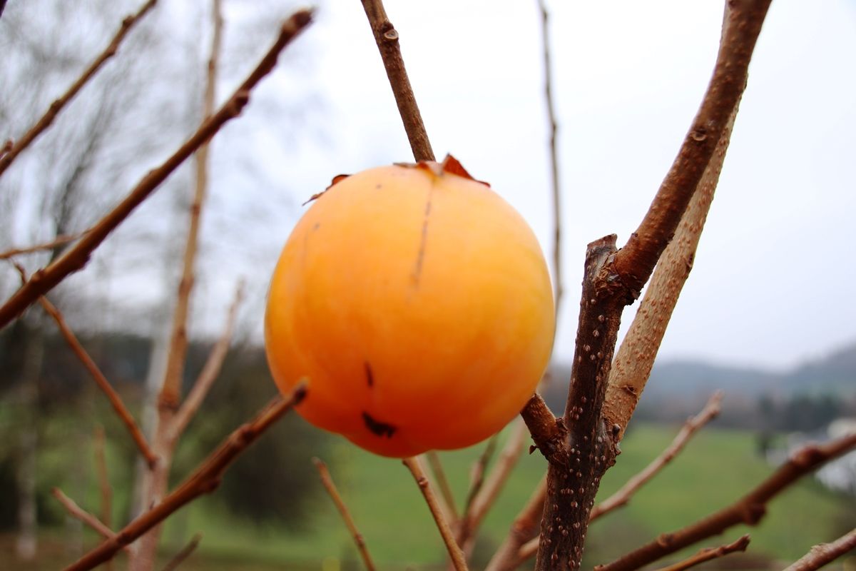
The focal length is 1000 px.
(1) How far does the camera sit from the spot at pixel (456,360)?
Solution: around 24 centimeters
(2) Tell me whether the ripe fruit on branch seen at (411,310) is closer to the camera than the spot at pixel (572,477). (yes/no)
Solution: yes
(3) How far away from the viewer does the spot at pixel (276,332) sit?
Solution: around 26 centimeters
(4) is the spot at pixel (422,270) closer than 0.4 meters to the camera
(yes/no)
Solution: yes
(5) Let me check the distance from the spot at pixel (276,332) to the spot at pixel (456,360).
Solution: around 5 centimeters
